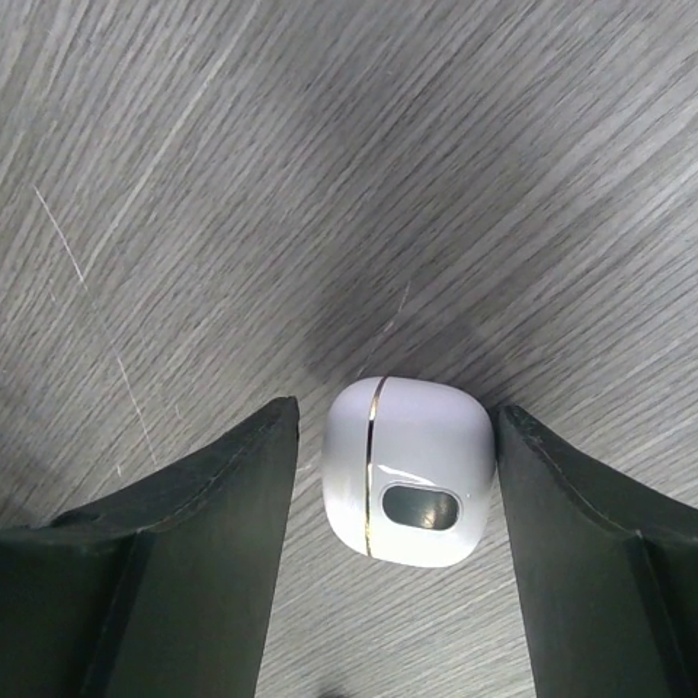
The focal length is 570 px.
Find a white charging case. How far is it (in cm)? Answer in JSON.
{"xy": [407, 447], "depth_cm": 13.6}
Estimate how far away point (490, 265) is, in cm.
13.4
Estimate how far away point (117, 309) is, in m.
0.16
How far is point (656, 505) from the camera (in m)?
0.08
